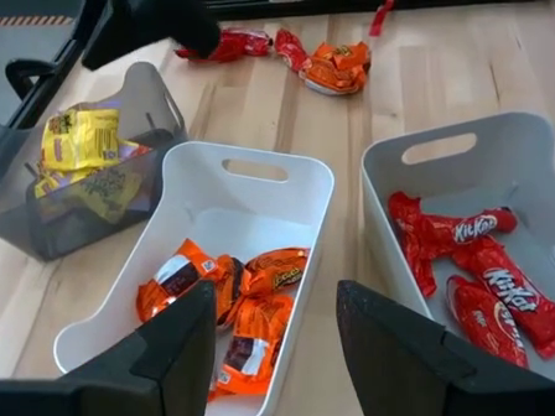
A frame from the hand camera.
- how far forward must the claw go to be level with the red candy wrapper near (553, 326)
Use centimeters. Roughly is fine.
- Still 13 centimeters.
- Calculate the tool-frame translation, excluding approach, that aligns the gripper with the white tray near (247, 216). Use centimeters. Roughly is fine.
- It's 1 centimeter left and 6 centimeters down in the gripper's frame.
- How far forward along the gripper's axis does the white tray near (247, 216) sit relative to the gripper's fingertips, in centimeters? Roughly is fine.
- Still 25 centimeters.
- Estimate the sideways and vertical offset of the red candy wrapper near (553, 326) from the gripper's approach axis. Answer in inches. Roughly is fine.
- Go 8 inches right and 4 inches down.
